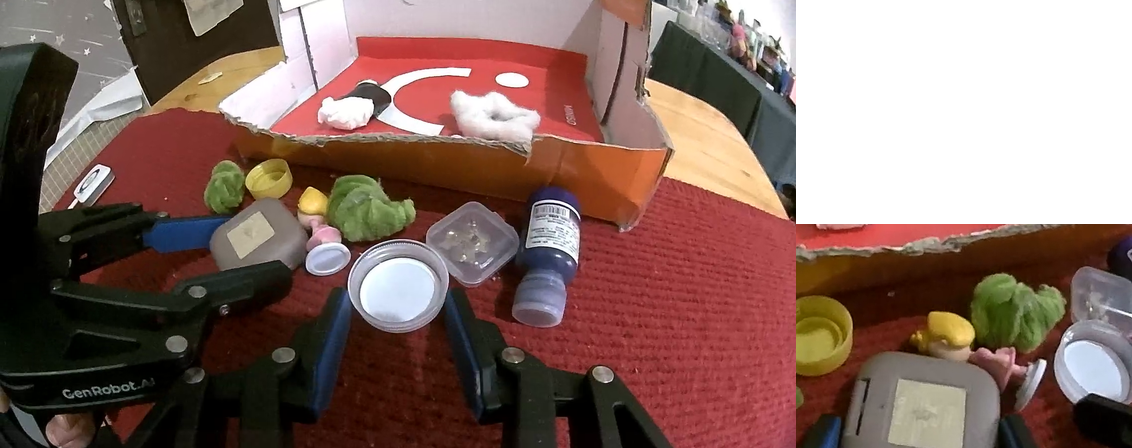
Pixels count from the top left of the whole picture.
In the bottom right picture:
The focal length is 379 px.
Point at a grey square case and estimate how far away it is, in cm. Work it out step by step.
Pixel: (920, 433)
Edge pixels: (847, 417), (996, 441)
Size in the image = sqrt((996 - 847)^2 + (441 - 417)^2) = 151 px
Actual size ≈ 4.6 cm
Distance from the camera = focal length * actual size / size in the image = 379 * 4.6 / 151 = 11.5 cm
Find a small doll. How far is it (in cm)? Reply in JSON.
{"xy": [964, 344], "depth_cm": 13.1}
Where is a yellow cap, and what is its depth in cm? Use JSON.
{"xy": [813, 334], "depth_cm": 14.3}
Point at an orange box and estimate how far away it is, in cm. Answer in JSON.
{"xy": [858, 270], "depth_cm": 13.5}
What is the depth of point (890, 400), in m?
0.114
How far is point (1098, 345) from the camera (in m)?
0.149
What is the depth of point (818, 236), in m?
0.175
